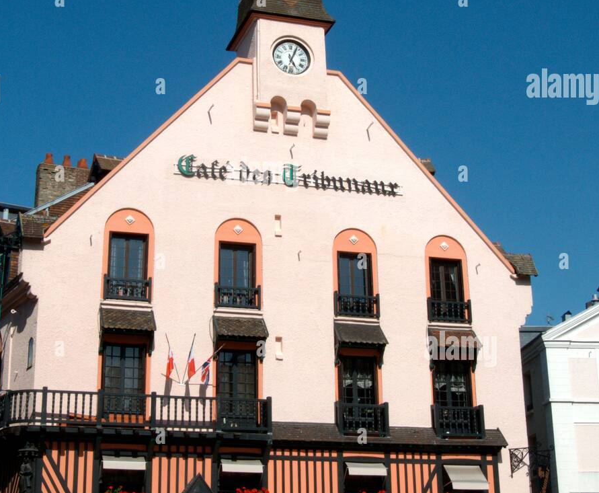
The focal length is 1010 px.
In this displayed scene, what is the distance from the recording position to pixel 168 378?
91.1ft

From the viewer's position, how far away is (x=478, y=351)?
30995 millimetres

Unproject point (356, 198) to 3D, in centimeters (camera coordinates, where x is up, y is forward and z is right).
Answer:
(148, 3132, 176)

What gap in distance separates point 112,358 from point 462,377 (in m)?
10.6

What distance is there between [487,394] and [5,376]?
46.5 ft

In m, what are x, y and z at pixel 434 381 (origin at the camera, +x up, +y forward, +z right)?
(-4.01, 30.49, 4.01)

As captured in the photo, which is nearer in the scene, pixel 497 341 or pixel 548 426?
pixel 497 341

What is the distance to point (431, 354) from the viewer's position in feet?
100.0

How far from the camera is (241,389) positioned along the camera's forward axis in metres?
28.7

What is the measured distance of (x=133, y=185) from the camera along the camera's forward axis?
29.0 m

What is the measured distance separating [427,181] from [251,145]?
19.3 ft

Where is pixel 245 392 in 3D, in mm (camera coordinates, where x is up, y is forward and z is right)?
(-4110, 28727, -1539)

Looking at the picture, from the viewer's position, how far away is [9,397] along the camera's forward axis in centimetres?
2634

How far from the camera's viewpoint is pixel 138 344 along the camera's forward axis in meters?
28.0

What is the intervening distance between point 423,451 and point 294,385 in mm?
4145

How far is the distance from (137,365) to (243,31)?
1177 cm

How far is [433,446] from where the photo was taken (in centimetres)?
2929

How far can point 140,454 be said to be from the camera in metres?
26.7

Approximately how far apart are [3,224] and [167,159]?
5008 mm

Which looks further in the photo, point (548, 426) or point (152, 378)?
point (548, 426)
